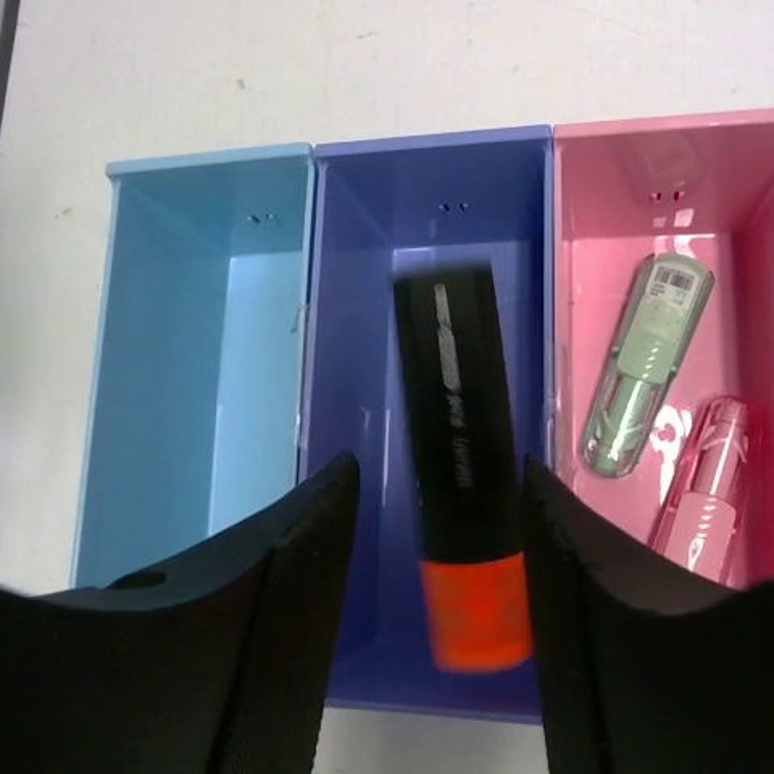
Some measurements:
(1) How far must I translate sideways so my jaws align with the light blue tray at [189, 321]?
Solution: Left by 10.5 cm.
(2) Measured only along the gripper's pointing direction, how far away from the fingertips is the light blue tray at [189, 321]?
Solution: 10.0 cm.
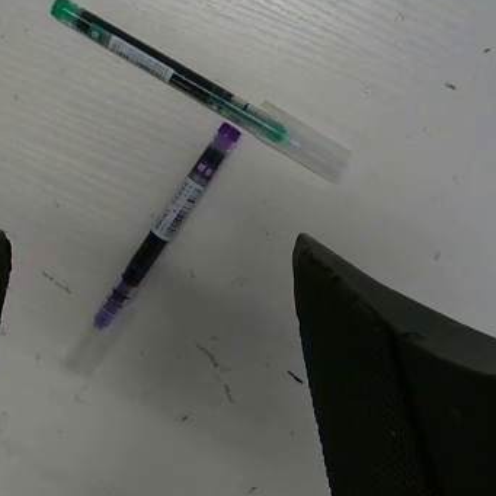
(3) How far must I translate sideways so my jaws align with the green pen at [195, 86]?
Solution: Right by 1.5 cm.
(4) Measured only along the gripper's pointing direction, how far away from the fingertips is the green pen at [195, 86]?
Solution: 10.2 cm.
